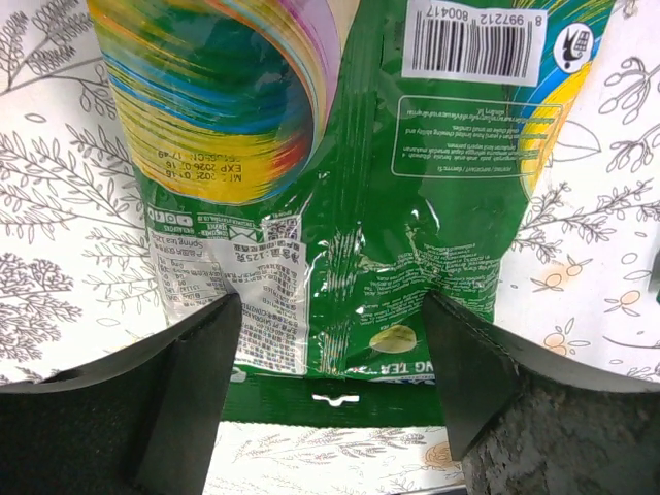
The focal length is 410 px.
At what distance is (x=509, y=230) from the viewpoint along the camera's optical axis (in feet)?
0.439

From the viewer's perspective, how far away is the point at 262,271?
135mm

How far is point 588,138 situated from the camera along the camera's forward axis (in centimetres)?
13.9

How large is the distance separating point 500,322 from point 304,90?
13.6cm

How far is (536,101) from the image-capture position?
0.363 ft

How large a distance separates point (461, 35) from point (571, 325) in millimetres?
146

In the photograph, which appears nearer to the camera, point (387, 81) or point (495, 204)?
point (387, 81)

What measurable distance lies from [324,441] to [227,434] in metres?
0.052

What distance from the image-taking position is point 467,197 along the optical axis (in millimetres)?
122

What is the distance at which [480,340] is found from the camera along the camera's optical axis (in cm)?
9.5

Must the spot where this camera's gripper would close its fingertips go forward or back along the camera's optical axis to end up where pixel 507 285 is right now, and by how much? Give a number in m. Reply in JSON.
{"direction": "forward", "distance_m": 0.022}

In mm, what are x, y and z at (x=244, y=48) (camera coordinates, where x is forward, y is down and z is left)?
(96, -49, 21)

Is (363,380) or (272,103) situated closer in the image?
(272,103)

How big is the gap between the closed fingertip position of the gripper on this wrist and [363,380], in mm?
39

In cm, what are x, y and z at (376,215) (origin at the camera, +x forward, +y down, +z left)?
(12.3, -1.1, -1.3)

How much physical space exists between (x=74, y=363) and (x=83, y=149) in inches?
4.07

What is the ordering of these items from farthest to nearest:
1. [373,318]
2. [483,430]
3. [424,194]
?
[373,318]
[424,194]
[483,430]

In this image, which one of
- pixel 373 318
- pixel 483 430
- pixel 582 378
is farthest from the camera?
pixel 373 318

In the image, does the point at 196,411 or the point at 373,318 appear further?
the point at 373,318

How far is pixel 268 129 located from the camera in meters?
0.107

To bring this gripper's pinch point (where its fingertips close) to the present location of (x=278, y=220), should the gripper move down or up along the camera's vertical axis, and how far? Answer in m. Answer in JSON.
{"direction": "up", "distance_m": 0.028}

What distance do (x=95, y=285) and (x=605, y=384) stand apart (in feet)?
0.554

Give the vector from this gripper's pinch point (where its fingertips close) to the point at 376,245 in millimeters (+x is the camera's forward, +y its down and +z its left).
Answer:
(-21, -21, -14)

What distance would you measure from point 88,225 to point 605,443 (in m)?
0.161

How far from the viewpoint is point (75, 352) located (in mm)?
177

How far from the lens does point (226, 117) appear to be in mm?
104

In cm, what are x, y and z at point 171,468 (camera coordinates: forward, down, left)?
(8.8, 4.8, 3.6)
